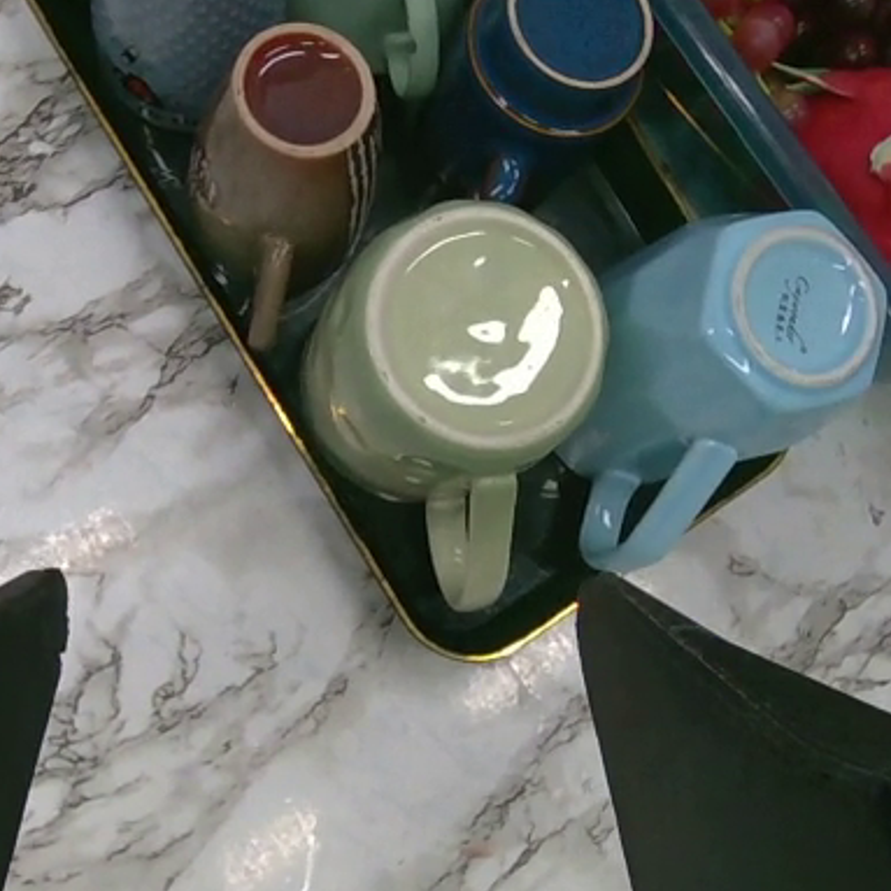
Prompt: If you cut the photo vertically between the light blue mug at 747,322 and the pale green mug at 461,333, would the pale green mug at 461,333 be on the left-hand piece? Return JSON.
Response: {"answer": "yes"}

Prompt: If the robot clears objects from right to left in the image, which does it pick first, the light blue mug at 747,322 or the pale green mug at 461,333? Return JSON.
Response: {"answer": "the light blue mug"}

Prompt: Relative to the handle at 468,515, does the gripper go toward or away from it when sliding slightly left in the camera's view? Return JSON.
Response: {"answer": "away from"}

